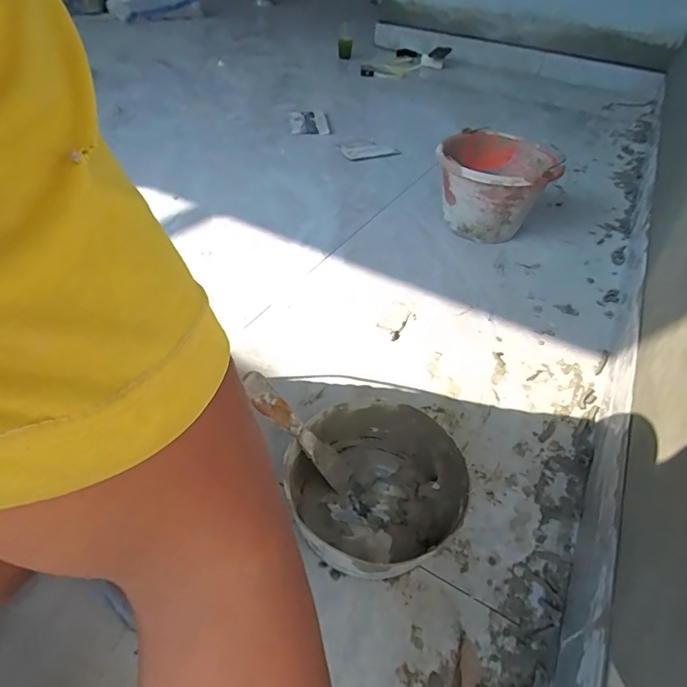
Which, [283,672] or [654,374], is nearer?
[283,672]

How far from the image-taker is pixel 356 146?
4.229 ft

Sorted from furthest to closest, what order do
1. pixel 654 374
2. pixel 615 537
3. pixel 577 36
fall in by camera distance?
pixel 577 36, pixel 654 374, pixel 615 537

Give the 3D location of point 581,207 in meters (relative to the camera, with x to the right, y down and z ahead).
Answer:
(0.620, -0.353, 1.153)

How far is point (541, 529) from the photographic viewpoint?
0.49 m

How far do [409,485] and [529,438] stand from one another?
0.18 meters

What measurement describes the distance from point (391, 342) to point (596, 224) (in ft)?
2.29

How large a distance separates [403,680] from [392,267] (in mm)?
647

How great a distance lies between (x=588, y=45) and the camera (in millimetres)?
1990

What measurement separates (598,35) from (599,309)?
69.63 inches

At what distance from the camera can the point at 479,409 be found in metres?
0.61

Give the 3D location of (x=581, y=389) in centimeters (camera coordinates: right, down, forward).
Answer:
(35.1, 6.8, 65.6)

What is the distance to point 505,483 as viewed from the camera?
1.751 feet

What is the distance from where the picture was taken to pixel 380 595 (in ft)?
1.41

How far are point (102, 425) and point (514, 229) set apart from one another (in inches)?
37.08

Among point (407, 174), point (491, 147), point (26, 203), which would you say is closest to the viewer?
point (26, 203)

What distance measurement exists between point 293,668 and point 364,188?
107.7cm

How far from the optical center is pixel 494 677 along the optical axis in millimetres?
391

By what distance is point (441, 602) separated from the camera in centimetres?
43.4

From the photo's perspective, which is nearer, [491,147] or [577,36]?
[491,147]

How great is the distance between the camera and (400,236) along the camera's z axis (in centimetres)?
92.4

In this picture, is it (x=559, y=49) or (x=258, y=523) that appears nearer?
(x=258, y=523)

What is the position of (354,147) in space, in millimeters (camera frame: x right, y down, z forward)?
(32, -571, 1291)
